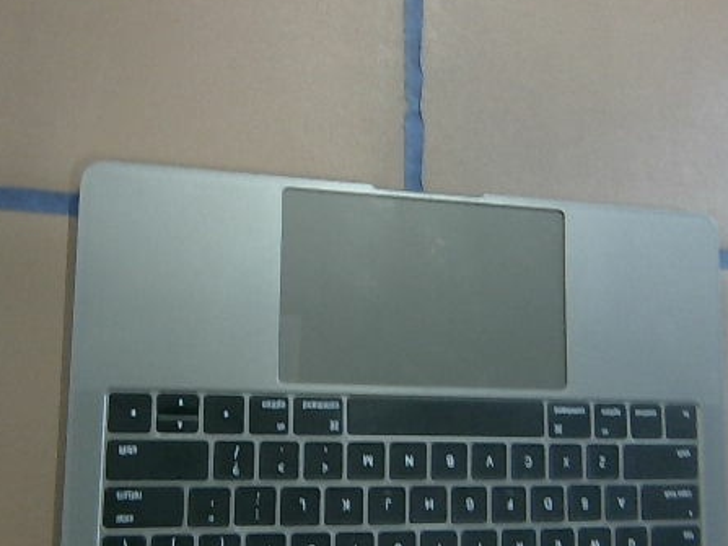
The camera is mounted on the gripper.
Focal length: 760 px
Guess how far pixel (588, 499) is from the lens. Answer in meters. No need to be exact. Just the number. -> 0.35
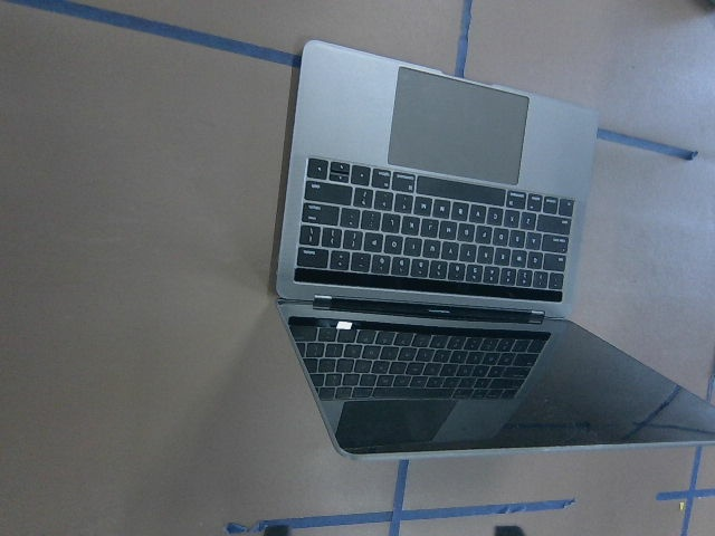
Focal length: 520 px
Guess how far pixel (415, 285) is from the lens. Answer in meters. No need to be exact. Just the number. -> 0.47
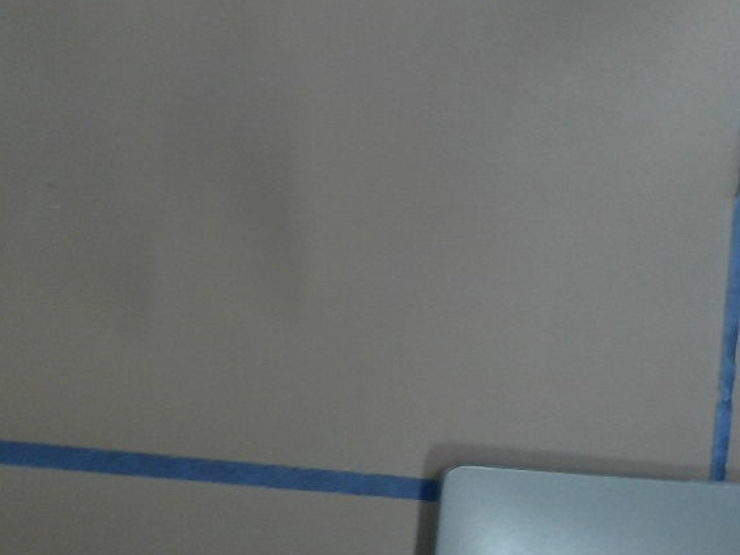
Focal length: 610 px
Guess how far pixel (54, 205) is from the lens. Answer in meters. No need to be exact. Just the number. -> 0.25
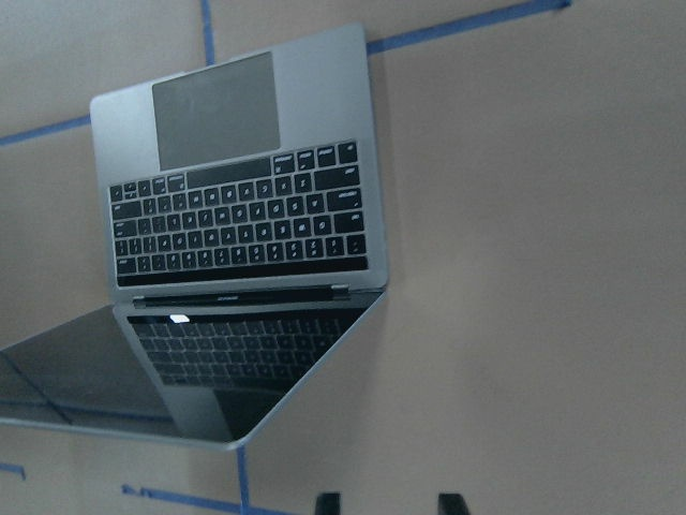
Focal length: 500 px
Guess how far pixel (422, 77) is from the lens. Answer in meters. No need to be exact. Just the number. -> 0.38
